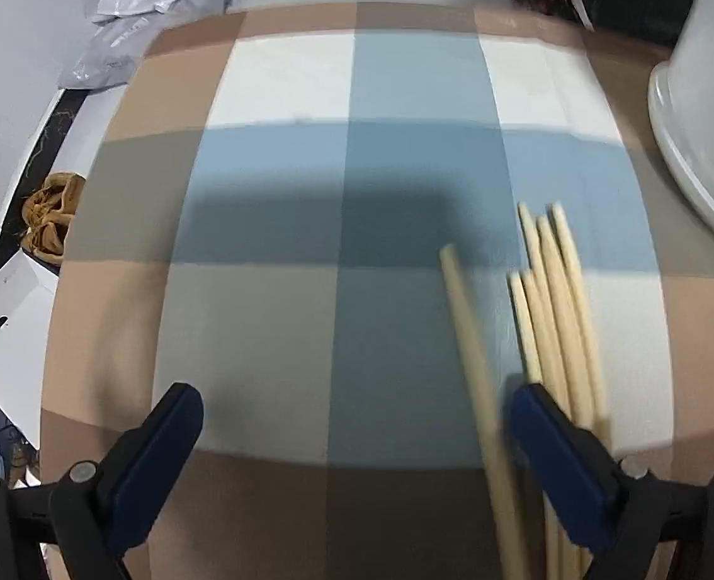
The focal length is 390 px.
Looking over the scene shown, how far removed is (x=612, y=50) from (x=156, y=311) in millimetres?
245

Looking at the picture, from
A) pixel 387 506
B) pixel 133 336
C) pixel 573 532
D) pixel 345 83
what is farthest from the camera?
pixel 345 83

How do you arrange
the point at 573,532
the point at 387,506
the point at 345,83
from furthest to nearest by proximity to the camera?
the point at 345,83, the point at 387,506, the point at 573,532

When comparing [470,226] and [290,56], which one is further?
[290,56]

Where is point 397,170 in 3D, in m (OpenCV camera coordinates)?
(0.014, -0.041, 0.128)

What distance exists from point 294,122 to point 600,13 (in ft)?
1.485

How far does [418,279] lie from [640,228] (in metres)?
0.092

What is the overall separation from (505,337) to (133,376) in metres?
0.122

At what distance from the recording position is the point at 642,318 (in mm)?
108

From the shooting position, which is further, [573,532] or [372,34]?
[372,34]

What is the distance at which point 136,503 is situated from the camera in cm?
6.5

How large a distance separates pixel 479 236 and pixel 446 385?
49mm

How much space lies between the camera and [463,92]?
5.40 inches

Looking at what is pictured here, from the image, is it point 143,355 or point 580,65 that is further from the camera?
point 580,65

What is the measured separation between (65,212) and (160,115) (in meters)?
0.544

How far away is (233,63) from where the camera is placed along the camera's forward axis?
0.487 ft

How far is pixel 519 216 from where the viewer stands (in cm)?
12.2

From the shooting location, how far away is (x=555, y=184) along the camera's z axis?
0.125 meters

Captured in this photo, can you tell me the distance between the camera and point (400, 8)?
154 mm

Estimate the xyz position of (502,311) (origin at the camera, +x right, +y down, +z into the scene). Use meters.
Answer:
(0.045, 0.007, 0.113)

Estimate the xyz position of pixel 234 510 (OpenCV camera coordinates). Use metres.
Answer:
(-0.037, 0.066, 0.099)

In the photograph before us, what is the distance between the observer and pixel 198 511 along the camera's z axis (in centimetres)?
10.0

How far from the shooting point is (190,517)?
0.326 feet
